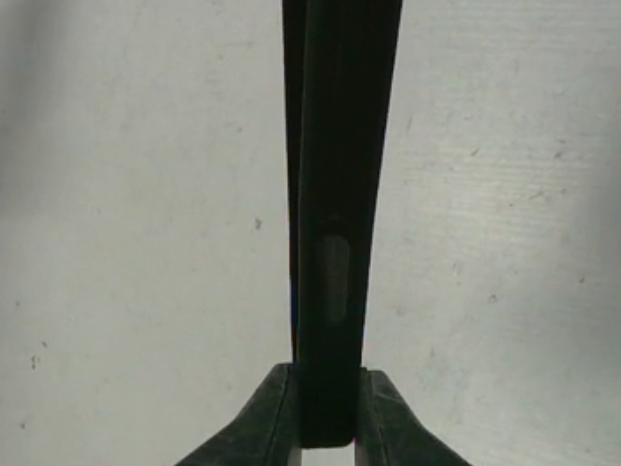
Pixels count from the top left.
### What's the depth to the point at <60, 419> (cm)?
The camera is 43.7 centimetres from the point at <60, 419>.

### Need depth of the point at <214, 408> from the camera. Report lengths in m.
Maybe 0.370 metres.

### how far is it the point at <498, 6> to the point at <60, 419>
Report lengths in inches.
Somewhere around 13.7 inches.

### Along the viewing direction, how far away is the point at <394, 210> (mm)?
It's 321 millimetres away.

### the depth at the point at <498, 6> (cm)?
It's roughly 30.3 centimetres from the lens.

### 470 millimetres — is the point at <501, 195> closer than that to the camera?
yes

